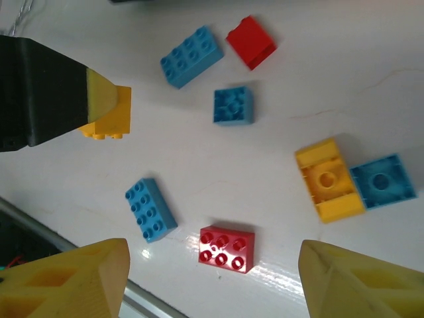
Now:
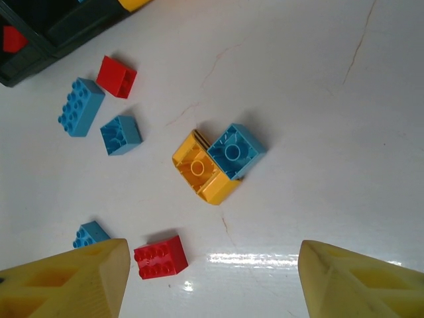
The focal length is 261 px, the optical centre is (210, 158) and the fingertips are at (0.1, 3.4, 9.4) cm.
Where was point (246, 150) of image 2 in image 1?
[399, 186]
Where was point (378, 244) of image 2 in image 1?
out of view
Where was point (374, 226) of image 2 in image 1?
out of view
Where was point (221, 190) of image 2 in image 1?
[344, 213]
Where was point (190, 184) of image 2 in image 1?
[310, 193]
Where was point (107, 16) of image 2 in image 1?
out of view
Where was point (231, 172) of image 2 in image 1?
[370, 201]
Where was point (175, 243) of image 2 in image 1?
[251, 241]
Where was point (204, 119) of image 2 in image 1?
[345, 131]
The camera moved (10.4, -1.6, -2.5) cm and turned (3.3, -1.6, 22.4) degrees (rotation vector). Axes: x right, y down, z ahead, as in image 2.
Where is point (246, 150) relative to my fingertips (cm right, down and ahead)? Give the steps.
Match in image 1: (399, 186)
Lens distortion: small
Corrected for the turn = (399, 186) rotated by (-3.3, 1.6, -22.4) degrees = (409, 124)
Shift in x = 409 - 246 = 163 px
Pixels from centre = 409 - 210 = 199 px
Depth = (focal length × move right - pixels from centre × move ahead) / shift = (261 × 10.4 - 199 × (-2.5)) / 163 = (2714.4 - (-497.5)) / 163 = 3211.9 / 163 = 19.7 cm
Right of the camera = (x - centre x) × depth / focal length = (246 - 210) × 19.7 / 261 = 2.7 cm
Down from the camera = (y - centre y) × depth / focal length = (150 - 158) × 19.7 / 261 = -0.6 cm
From the fingertips = (right, down, depth) - fingertips = (2.7, -0.6, 19.7) - (0.1, 3.4, 9.4) = (2.6, -4.0, 10.3) cm
Between the fingers? no
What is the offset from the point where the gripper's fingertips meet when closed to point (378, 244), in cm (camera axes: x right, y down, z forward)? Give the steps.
Match in image 1: out of view, so can't triangulate
Depth by eye ≈ 17.2 cm
Right of the camera = (x - centre x) × depth / focal length = (378 - 210) × 17.2 / 261 = 11.1 cm
Down from the camera = (y - centre y) × depth / focal length = (244 - 158) × 17.2 / 261 = 5.7 cm
From the fingertips = (right, down, depth) - fingertips = (11.1, 5.7, 17.2) - (0.1, 3.4, 9.4) = (11.0, 2.3, 7.8) cm
Between the fingers? no
